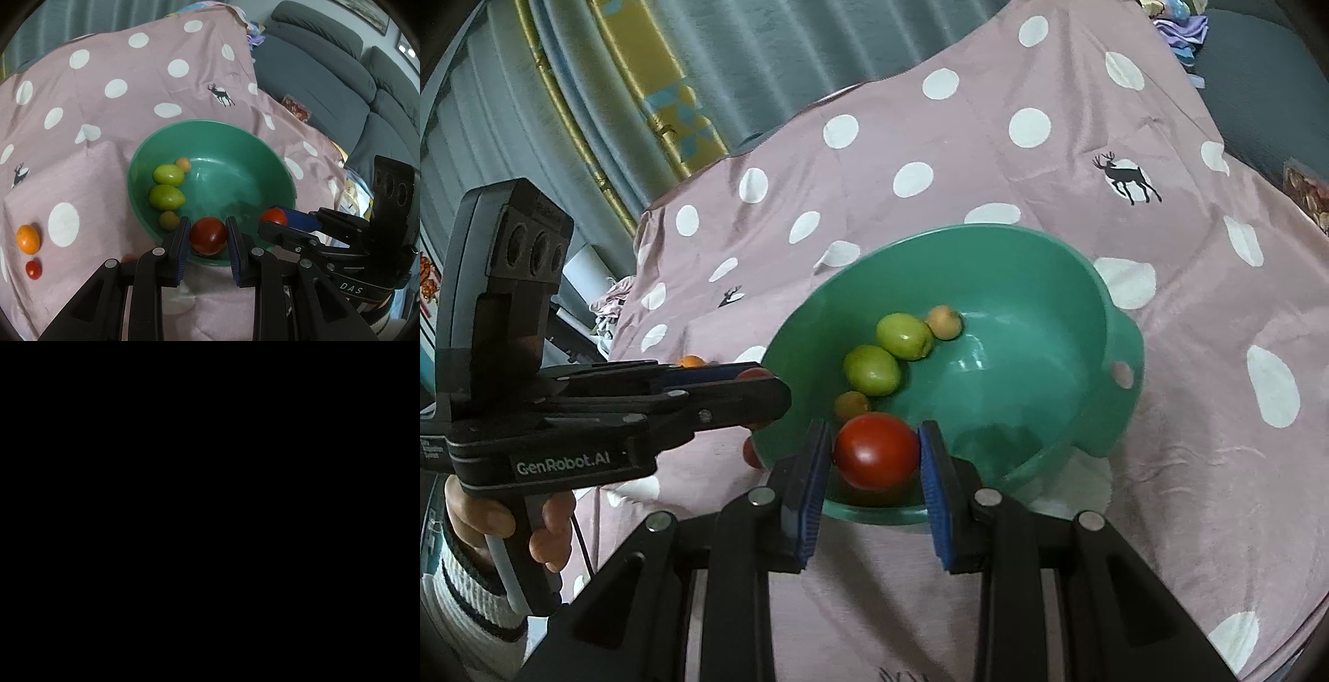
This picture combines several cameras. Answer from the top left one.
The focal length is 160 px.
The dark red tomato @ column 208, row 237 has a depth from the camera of 10 centimeters.
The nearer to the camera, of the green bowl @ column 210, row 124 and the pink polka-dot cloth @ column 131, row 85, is the green bowl.
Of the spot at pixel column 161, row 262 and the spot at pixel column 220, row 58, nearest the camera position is the spot at pixel column 161, row 262.
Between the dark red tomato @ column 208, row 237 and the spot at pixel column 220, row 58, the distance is 56 centimeters.
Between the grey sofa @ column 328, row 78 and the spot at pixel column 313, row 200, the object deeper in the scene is the grey sofa @ column 328, row 78.
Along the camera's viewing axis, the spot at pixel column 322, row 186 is 36 centimeters out.
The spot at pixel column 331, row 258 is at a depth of 8 centimeters.
